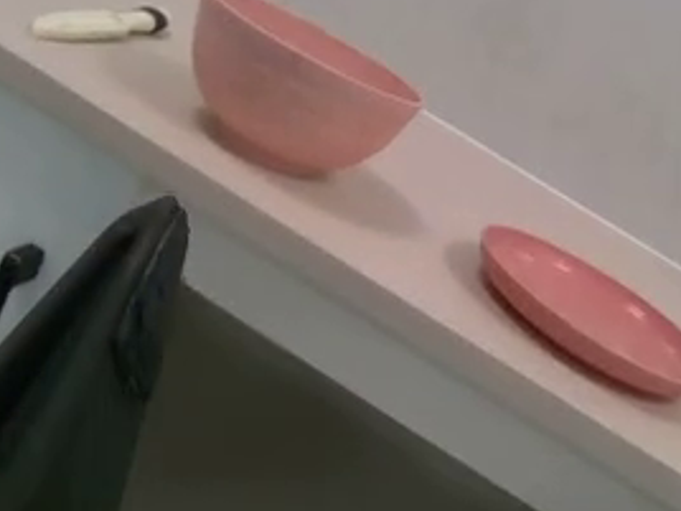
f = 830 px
Along the camera's viewing axis, pixel (593, 72) is 0.914 m out.
Measured from the camera, pixel (336, 125) is 0.455 m away.
Pixel (384, 197) appears at a camera distance of 0.556 m.
From the viewpoint of this photo, pixel (646, 474) is 0.379 m away.
Comparing pixel (573, 24) and pixel (570, 369), the smaller distance from the camera belongs to pixel (570, 369).
From the lens, pixel (1, 265) is about 0.476 m away.
